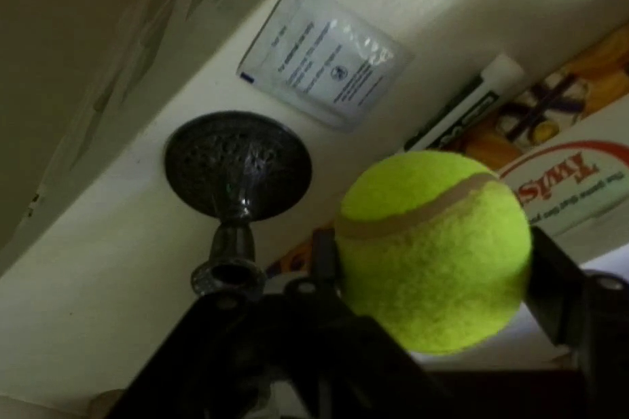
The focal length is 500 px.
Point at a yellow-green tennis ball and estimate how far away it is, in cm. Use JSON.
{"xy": [433, 234], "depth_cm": 13.2}
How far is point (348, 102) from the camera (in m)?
0.293
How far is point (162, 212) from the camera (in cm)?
34.9
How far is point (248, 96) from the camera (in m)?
0.288
